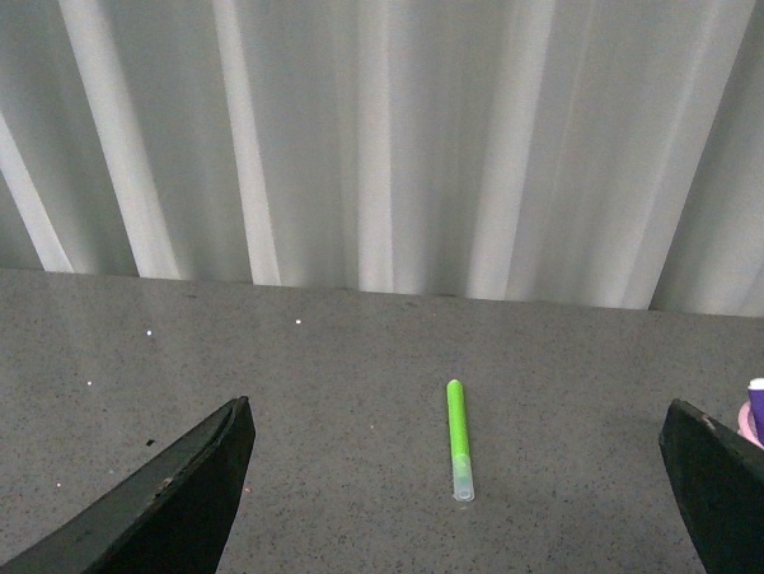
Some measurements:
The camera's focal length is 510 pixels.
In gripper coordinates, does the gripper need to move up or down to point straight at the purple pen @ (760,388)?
Shift down.
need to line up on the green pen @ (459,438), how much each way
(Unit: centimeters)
Shift it 4 cm right and 25 cm down.
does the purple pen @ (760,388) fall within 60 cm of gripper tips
Yes
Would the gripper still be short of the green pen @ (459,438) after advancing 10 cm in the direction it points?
Yes
